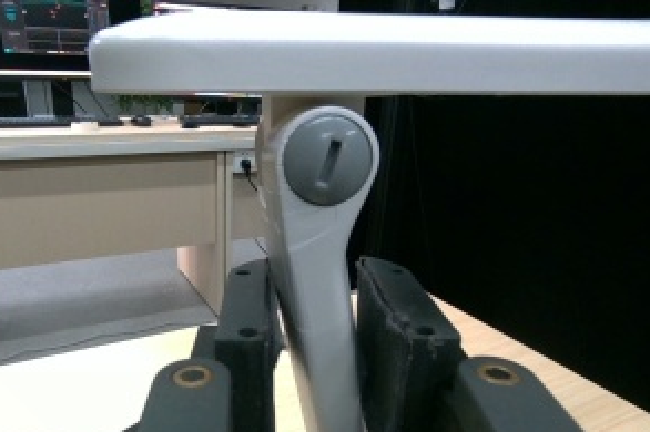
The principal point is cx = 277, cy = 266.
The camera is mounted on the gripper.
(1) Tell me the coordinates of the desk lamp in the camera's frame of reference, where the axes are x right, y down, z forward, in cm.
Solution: (0.5, -2.6, 6.2)
